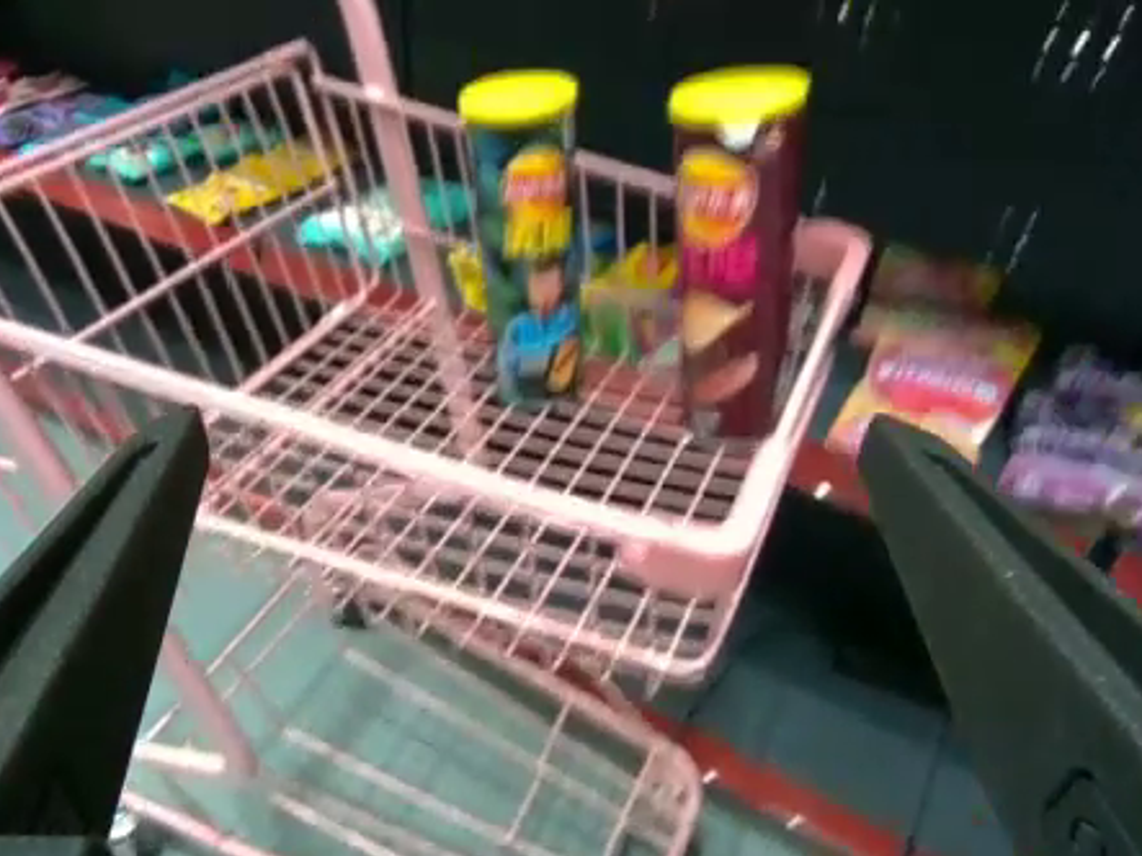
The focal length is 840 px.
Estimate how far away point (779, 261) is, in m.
0.455
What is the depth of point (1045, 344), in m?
0.806
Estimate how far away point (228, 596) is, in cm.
120.1
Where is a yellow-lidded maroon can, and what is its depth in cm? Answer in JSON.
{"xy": [738, 104], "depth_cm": 41.4}
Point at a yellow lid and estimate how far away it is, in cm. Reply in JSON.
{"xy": [514, 99], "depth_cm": 48.2}
